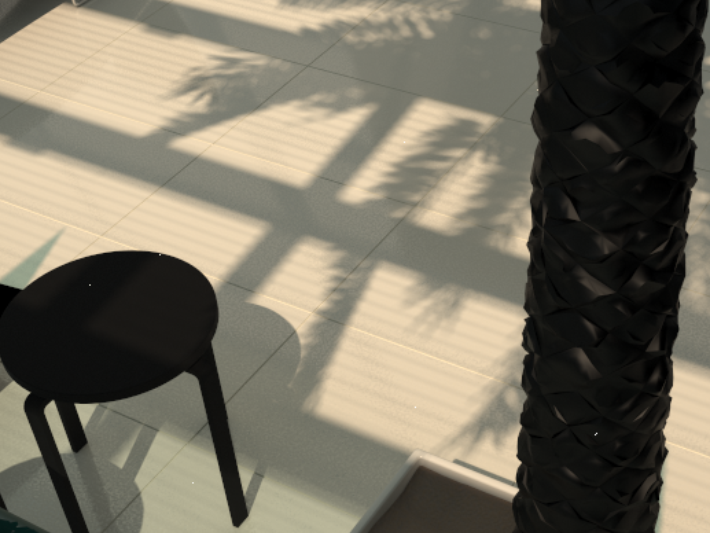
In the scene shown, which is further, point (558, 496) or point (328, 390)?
point (328, 390)

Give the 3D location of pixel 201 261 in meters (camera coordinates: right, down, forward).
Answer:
(-0.66, -0.02, 5.20)

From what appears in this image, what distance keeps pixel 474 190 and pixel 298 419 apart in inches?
62.1

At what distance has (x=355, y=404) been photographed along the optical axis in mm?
4435

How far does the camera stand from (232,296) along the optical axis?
5.00 meters

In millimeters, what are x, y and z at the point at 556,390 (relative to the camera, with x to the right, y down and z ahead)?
(362, 223, 2130)

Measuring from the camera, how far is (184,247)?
528 cm

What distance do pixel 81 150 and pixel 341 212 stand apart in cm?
142

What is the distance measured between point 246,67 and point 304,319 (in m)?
2.08

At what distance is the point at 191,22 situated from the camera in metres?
6.92

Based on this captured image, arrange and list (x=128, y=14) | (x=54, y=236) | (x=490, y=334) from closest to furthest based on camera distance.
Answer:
(x=490, y=334)
(x=54, y=236)
(x=128, y=14)

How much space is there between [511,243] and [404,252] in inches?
18.0

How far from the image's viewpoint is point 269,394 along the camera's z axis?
4513 mm

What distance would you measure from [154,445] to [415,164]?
200cm

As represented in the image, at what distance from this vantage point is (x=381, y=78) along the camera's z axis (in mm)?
6283

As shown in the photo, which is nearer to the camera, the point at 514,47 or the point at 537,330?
the point at 537,330

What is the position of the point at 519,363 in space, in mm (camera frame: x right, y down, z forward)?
(629, 369, 4544)

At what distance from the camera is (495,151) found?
5.68 m

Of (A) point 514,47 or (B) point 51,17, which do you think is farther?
(B) point 51,17

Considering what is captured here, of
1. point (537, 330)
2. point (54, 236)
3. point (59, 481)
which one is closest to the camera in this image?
point (537, 330)

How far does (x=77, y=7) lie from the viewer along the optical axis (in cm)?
717

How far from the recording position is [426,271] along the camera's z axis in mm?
5026

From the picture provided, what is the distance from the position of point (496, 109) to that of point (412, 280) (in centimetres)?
137
